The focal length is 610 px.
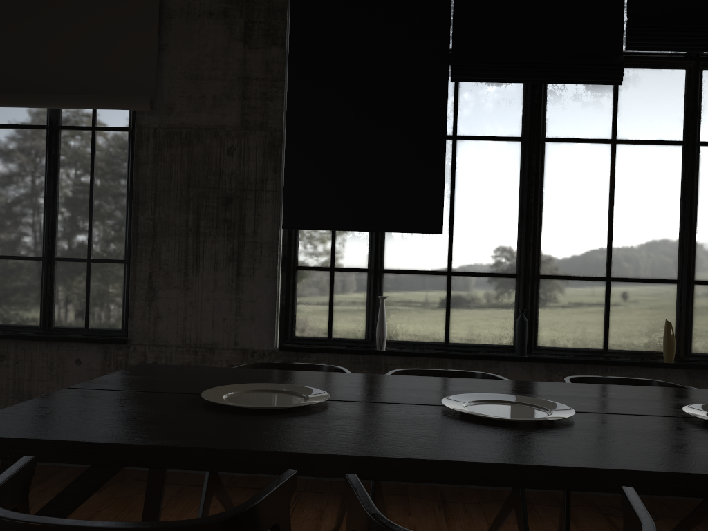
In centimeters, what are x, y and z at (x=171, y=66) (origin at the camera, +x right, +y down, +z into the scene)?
(-140, -167, 468)

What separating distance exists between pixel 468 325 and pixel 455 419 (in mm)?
2409

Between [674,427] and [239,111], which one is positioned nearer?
[674,427]

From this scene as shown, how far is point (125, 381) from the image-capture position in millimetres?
2868

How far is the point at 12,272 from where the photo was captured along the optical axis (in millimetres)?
4853

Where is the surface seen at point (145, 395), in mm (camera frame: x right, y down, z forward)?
(-866, 459, 2545)

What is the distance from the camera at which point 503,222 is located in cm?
465

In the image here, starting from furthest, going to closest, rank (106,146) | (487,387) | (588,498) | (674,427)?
(106,146) → (588,498) → (487,387) → (674,427)

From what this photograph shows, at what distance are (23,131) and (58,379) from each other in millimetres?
1971

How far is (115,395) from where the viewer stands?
2.52 metres

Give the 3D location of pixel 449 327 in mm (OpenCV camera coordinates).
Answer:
(730, 321, 4674)

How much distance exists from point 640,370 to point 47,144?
485 cm

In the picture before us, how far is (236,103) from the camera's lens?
465 centimetres

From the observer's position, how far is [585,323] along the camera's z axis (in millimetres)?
4620

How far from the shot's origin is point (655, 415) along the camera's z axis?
2.54 metres

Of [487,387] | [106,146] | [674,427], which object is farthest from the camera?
[106,146]

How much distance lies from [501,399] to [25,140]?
4.22 m

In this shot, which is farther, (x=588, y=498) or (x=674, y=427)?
(x=588, y=498)

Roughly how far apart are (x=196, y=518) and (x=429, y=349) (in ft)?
11.3

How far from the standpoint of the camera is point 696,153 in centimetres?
455

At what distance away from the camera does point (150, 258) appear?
469 cm

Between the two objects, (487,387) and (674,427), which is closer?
(674,427)

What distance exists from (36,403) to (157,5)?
3469 mm
